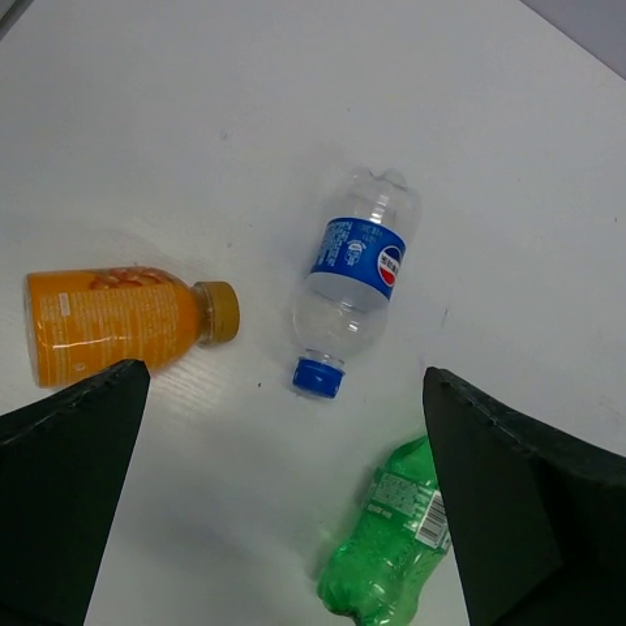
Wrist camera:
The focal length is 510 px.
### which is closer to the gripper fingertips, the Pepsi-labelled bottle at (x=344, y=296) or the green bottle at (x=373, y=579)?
The Pepsi-labelled bottle

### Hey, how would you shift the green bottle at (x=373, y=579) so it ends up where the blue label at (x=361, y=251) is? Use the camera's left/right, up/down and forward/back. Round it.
Left by 1 cm, up by 20 cm and forward by 2 cm

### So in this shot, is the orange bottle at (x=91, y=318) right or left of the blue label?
Left

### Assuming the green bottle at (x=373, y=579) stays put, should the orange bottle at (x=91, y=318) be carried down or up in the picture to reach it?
Down

